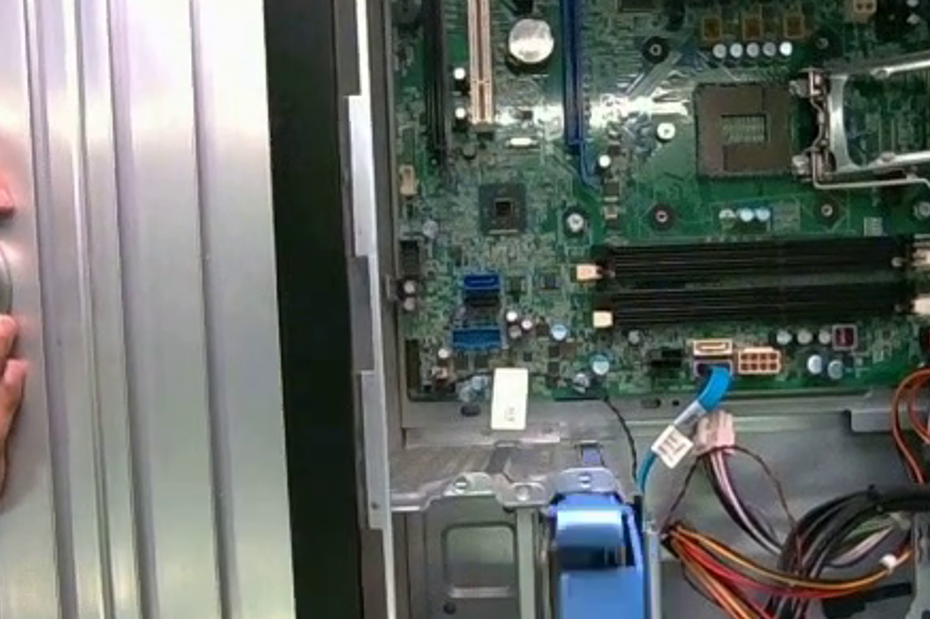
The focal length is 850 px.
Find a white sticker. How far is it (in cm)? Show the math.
Pixel: (513, 379)
Edges: (510, 369), (510, 430)
Size in pixels = 430 − 369 = 61 px
Actual size ≈ 2.4 cm
Depth = focal length × actual size ÷ size in pixels = 850 × 2.4 ÷ 61 = 33.4 cm
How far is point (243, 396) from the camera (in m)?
0.402
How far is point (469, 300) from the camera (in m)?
0.374
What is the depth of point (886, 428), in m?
0.386
